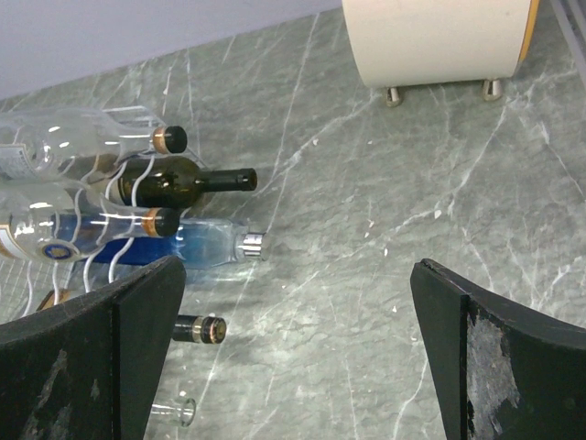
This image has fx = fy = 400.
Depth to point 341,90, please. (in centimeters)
About 57.2 centimeters from the camera.
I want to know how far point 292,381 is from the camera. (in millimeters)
That's 437 millimeters.
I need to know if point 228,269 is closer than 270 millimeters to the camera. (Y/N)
N
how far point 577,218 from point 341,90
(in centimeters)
Close to 34.2 centimeters.
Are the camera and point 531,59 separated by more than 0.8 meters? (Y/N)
N
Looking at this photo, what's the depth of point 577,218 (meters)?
The depth is 0.406 meters.
